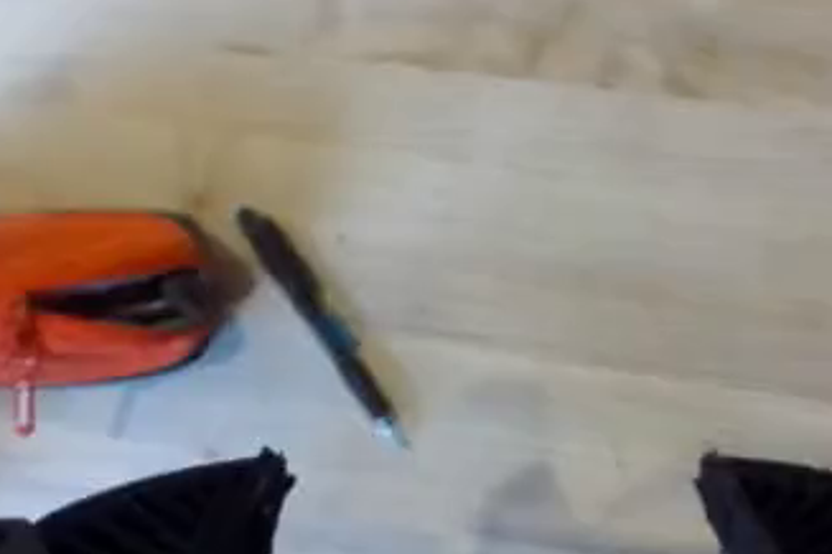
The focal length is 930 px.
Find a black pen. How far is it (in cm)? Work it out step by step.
Pixel: (283, 263)
Opposite edges: (247, 209), (409, 446)
Apparent size = sqrt((409 - 247)**2 + (446 - 209)**2) = 287 px
True size ~ 14.6 cm
Depth = focal length * true size / apparent size = 930 * 14.6 / 287 = 47.3 cm
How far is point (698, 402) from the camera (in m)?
0.441
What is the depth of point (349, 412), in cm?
46.3
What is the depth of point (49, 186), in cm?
49.5
